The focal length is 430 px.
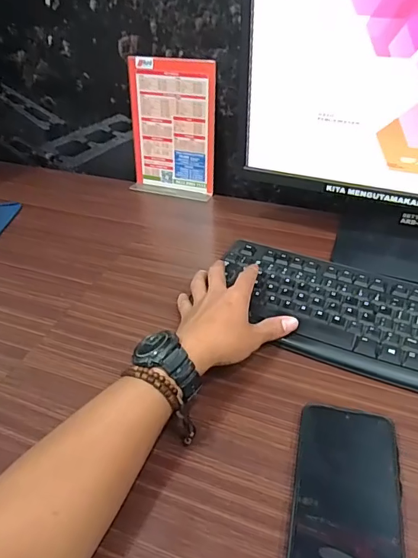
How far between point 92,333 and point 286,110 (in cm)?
37.0

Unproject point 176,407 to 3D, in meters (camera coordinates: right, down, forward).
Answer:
(-0.027, 0.107, 0.358)

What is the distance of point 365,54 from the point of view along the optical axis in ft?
1.573

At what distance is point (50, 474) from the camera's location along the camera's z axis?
0.294 m

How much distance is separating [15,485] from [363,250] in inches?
19.14

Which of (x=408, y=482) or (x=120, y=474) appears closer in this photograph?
(x=120, y=474)

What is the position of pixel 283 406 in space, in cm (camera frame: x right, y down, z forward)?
(7.3, 12.3, 41.5)

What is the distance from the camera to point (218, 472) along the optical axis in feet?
1.194

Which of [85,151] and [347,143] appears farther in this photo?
[85,151]

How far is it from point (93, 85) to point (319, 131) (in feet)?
1.397

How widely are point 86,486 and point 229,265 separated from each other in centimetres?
32.6

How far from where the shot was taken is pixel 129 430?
12.73 inches

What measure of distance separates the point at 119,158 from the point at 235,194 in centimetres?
28.4

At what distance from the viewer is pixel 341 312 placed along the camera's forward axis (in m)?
0.482

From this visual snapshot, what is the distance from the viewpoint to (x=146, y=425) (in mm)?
334

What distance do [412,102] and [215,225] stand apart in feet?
1.078

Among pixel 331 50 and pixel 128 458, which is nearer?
pixel 128 458

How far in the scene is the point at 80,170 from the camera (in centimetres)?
88.6

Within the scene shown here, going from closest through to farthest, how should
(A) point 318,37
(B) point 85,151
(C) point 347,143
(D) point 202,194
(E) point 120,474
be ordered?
(E) point 120,474, (A) point 318,37, (C) point 347,143, (D) point 202,194, (B) point 85,151

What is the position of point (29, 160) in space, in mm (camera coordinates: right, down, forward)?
(-383, -254, 917)

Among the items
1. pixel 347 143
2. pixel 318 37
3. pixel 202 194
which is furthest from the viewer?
pixel 202 194

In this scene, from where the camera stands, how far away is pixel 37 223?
0.688 metres

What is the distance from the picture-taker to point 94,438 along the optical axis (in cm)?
31.2
